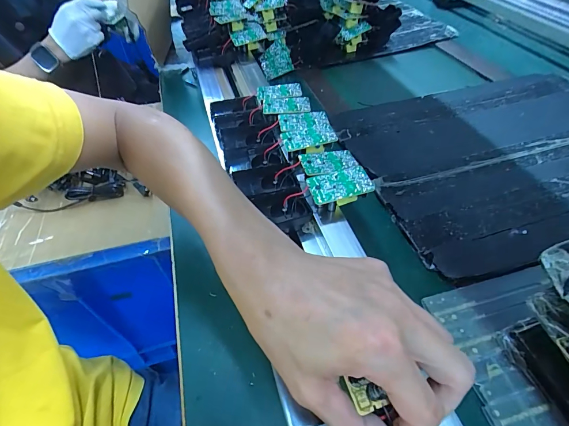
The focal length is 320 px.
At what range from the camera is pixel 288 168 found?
1.212 feet

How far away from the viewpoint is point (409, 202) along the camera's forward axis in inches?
16.48

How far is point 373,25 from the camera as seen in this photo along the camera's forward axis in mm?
707

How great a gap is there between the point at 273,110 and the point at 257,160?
0.076 metres

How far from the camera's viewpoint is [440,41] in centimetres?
78.6

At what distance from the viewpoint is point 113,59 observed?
95.6 cm

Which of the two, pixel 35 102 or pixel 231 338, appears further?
pixel 231 338

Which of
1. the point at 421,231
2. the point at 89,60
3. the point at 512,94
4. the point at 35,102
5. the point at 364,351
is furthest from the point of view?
the point at 89,60

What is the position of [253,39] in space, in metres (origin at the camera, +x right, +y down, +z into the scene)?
(-0.057, -0.319, 0.591)

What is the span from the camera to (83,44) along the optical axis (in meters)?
0.679

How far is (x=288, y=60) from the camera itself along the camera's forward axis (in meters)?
0.664

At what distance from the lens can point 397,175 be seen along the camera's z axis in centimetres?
45.0

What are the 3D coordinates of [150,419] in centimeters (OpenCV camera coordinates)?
(-15.4, 23.8, 36.9)

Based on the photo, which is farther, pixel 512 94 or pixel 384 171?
pixel 512 94

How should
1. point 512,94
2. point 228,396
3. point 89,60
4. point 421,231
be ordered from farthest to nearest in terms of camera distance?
point 89,60 > point 512,94 > point 421,231 > point 228,396

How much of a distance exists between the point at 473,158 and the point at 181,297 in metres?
0.444

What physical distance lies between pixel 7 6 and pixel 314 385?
0.962 m

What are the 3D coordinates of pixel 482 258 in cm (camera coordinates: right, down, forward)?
(22.0, 5.0, 35.7)

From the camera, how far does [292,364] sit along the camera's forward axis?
0.580ft

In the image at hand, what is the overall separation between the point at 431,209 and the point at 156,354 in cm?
59.2

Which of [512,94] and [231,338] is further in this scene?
[512,94]

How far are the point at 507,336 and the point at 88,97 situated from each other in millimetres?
447

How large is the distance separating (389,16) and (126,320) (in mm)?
827
